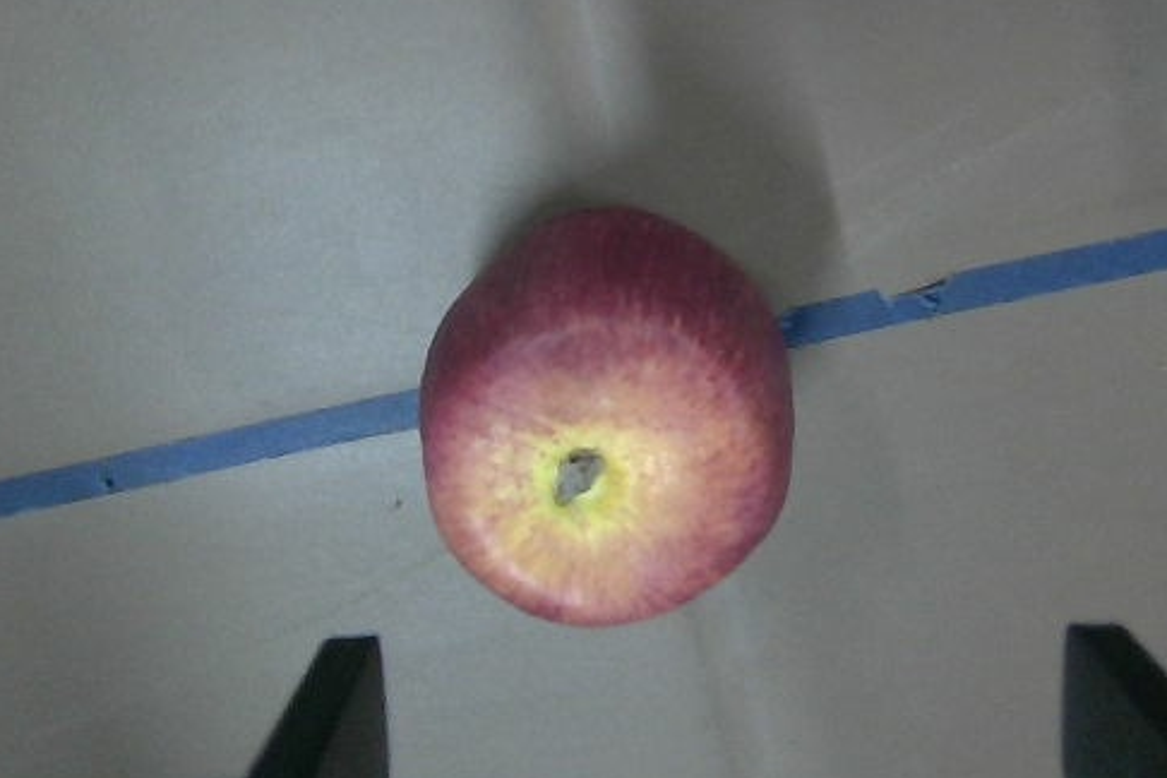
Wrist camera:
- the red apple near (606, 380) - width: 6.7 cm.
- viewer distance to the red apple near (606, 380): 19.2 cm.
